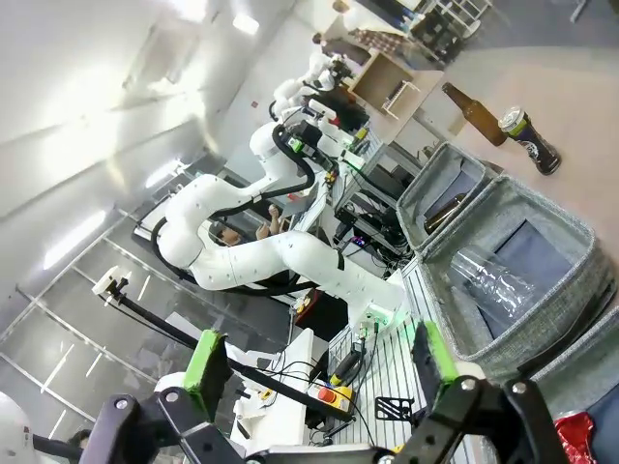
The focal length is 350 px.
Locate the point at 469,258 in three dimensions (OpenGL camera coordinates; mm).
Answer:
(287, -33, -589)

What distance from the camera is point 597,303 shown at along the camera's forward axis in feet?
1.032

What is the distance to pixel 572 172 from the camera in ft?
1.566

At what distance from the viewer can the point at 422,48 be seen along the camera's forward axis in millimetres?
4109

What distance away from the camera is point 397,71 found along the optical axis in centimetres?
221.4

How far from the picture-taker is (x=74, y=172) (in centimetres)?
263.0

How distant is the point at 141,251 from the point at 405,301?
3448 mm

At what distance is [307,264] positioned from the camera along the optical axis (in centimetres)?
95.3

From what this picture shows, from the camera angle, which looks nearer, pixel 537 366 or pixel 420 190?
pixel 537 366

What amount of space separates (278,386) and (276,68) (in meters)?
5.074

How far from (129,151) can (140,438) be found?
384.0 centimetres

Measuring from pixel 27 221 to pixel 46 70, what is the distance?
1.327m

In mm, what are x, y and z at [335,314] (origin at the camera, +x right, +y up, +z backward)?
(179, -531, -2464)

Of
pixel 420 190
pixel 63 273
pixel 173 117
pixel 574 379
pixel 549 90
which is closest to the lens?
pixel 574 379

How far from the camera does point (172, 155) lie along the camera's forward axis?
4.240m

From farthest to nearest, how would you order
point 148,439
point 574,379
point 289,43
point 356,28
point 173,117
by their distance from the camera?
point 289,43 > point 356,28 > point 173,117 > point 574,379 > point 148,439

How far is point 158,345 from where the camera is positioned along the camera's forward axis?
10.092 ft

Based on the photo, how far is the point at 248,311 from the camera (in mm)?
4007

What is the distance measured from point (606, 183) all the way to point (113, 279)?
2.859ft

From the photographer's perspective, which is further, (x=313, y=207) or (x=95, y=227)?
(x=95, y=227)

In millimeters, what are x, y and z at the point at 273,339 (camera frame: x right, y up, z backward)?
(-423, -1151, -3939)

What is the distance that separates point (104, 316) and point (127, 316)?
22.9 cm
